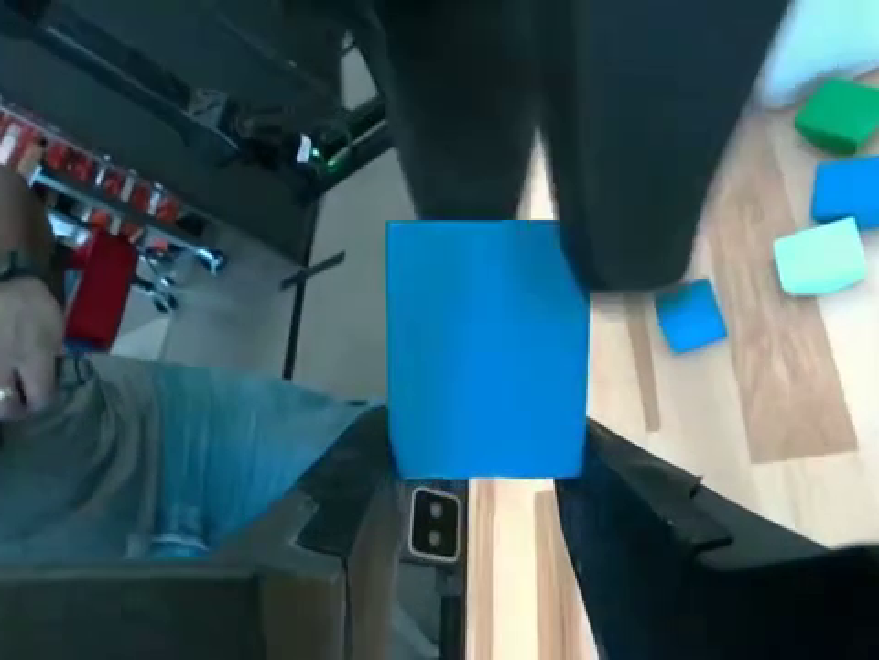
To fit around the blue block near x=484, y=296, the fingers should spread 2.9 centimeters.
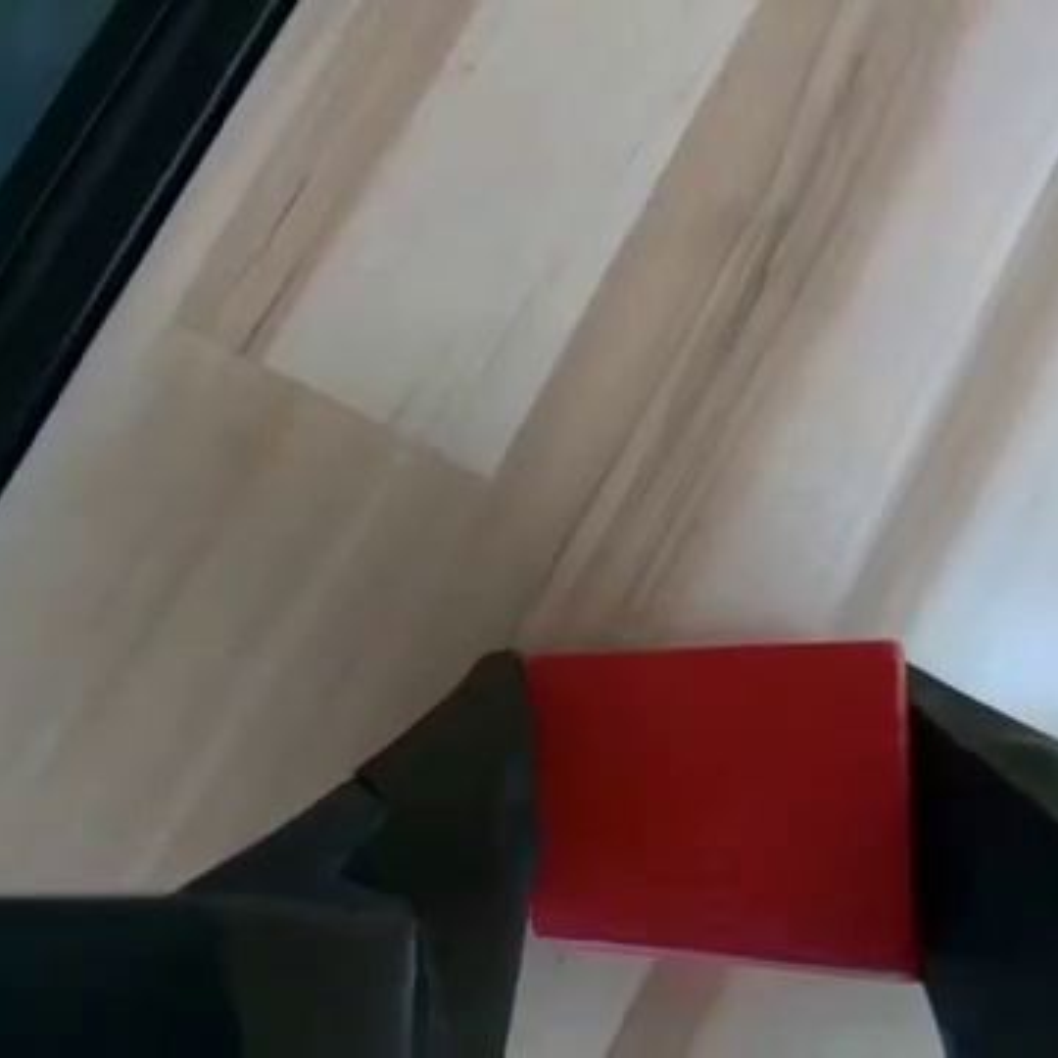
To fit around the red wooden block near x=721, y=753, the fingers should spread 3.5 centimeters.
